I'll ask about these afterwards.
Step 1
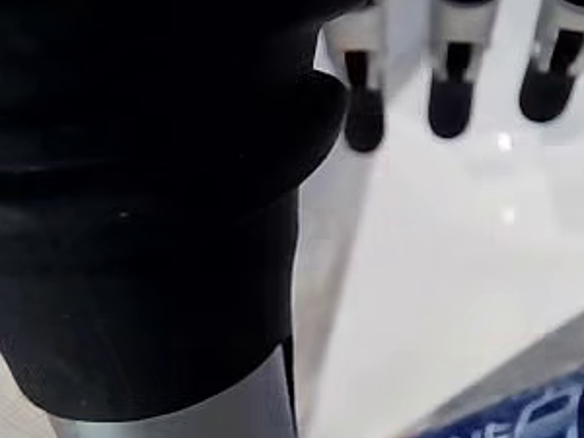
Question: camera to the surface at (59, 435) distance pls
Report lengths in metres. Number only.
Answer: 0.079

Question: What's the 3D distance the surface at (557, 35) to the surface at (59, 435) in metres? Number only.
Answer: 0.128

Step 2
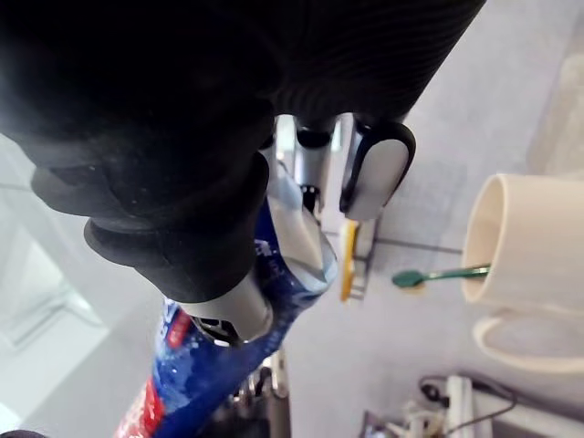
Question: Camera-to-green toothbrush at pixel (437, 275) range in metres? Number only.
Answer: 0.205

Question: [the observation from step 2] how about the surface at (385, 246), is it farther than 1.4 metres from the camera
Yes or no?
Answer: no

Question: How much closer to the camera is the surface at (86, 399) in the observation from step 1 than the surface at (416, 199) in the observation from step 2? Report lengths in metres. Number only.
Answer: 0.460

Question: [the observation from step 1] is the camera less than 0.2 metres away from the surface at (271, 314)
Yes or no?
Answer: yes

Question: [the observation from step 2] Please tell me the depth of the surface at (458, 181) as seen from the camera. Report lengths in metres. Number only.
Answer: 0.483

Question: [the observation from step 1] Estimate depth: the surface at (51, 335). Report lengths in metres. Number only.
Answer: 0.067

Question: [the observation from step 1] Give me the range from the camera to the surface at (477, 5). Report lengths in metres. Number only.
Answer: 0.131

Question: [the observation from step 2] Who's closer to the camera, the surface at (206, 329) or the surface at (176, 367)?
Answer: surface at (206, 329)

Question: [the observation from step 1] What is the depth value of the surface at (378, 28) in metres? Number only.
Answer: 0.143

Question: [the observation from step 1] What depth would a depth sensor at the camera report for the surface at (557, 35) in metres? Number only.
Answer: 0.133

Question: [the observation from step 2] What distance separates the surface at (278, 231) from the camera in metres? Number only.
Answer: 0.100

